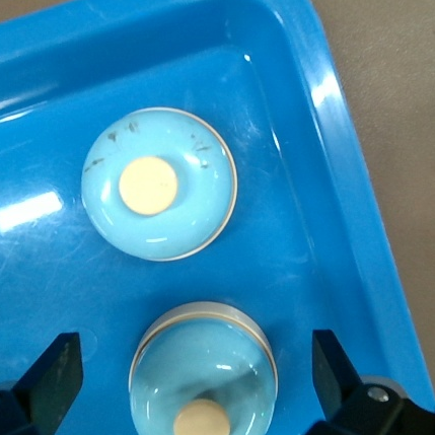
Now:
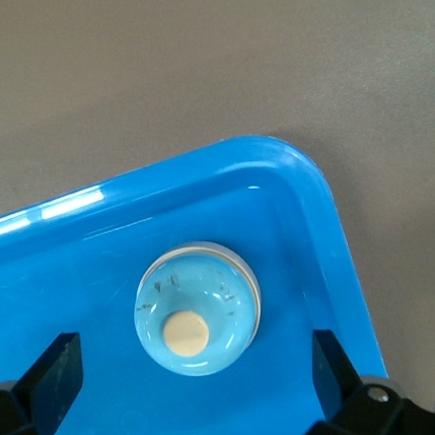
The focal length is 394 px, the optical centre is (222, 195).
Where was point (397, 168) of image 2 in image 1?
[389, 29]
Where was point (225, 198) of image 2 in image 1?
[196, 60]
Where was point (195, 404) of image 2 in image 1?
[156, 313]
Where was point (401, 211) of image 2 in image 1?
[393, 77]
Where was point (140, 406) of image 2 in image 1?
[88, 319]
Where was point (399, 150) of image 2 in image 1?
[390, 9]
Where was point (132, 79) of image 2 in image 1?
out of view
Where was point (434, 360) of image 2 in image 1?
[431, 248]
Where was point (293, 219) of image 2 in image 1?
[276, 71]
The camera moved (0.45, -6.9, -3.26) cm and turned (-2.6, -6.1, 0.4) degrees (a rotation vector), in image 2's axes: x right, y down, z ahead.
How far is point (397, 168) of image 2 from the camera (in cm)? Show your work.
Same point in image 1: (389, 29)
Lens distortion: small
With the camera's turn undone = (389, 29) rotated by (2.6, 6.1, -0.4) degrees = (444, -4)
Disparity in y = -4 - 168 = -172 px
Pixels from centre = -4 - 195 = -199 px
Depth = (focal length * move down - pixels from centre * move ahead) / disparity = (394 * (-6.9) - (-199) * (-3.26)) / (-172) = (-2718.6 - 648.74) / (-172) = -3367.34 / (-172) = 19.6 cm
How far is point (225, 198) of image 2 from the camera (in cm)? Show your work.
Same point in image 1: (196, 60)
Lens distortion: small
With the camera's turn undone = (196, 60) rotated by (2.6, 6.1, -0.4) degrees = (237, 40)
Disparity in y = 40 - 198 = -158 px
Pixels from centre = 40 - 195 = -155 px
Depth = (focal length * move down - pixels from centre * move ahead) / disparity = (394 * (-6.9) - (-155) * (-3.26)) / (-158) = (-2718.6 - 505.3) / (-158) = -3223.9 / (-158) = 20.4 cm
